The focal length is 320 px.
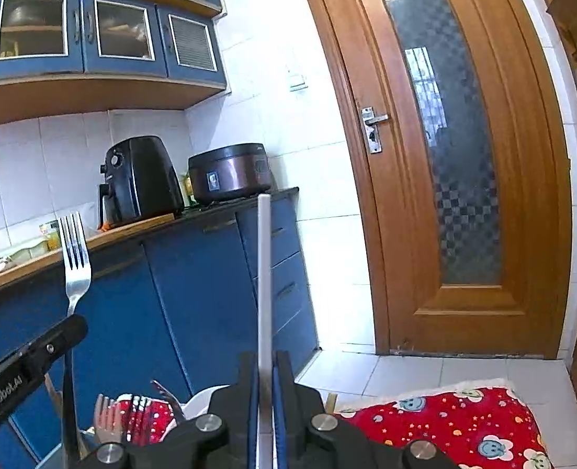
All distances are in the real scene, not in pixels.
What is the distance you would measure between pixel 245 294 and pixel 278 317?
0.747 feet

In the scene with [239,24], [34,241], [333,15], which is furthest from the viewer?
[239,24]

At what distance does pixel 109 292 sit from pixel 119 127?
2.934 feet

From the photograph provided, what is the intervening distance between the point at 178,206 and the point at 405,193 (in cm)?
82.6

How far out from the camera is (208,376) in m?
0.857

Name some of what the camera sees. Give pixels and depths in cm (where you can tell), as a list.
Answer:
- black air fryer (138, 178): 90.5 cm
- thin white stick (264, 282)
- utensil holder (52, 466): 13.0 cm
- dark cooker pot (233, 172): 115.4 cm
- red flowered cloth (471, 439): 23.2 cm

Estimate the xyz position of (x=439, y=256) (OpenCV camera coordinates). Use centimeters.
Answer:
(59.3, 6.9, 116.0)

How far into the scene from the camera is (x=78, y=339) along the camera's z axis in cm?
17.0

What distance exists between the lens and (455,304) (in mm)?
1157

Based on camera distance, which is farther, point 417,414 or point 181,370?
point 181,370

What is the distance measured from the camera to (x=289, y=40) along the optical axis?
3.979 ft

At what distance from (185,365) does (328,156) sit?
0.944 m

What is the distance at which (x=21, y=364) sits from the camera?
0.333 ft

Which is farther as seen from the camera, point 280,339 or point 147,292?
point 280,339

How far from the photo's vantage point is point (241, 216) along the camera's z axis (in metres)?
1.062

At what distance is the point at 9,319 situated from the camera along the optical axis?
407mm

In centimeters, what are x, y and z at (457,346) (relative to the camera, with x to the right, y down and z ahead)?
(73.6, 44.9, 117.5)

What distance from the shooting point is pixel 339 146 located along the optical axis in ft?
4.104
